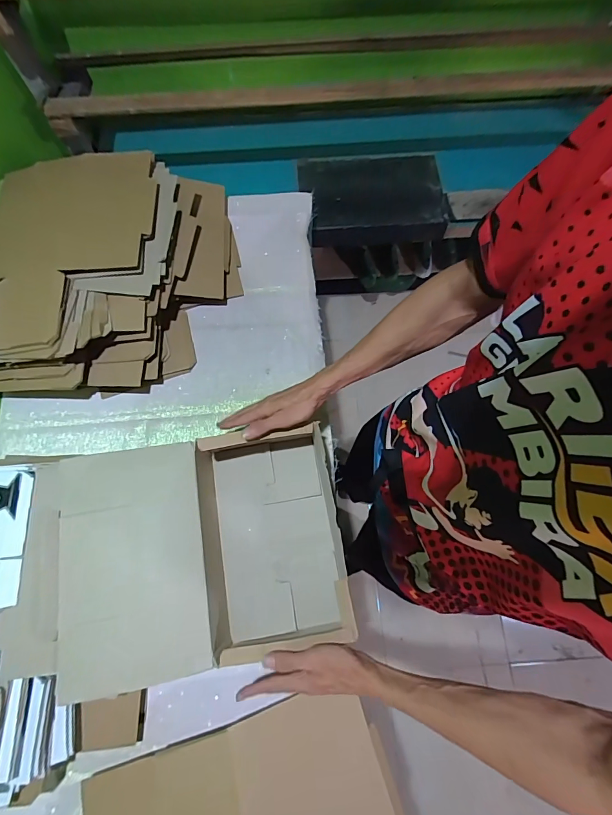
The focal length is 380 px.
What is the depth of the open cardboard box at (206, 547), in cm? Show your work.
Opposite edges: (59, 583), (340, 540)
Actual size ~ 44.5 cm
Size in the image = sqrt((340 - 59)**2 + (583 - 540)**2) = 284 px
Distance = focal length * actual size / size in the image = 380 * 44.5 / 284 = 59.5 cm
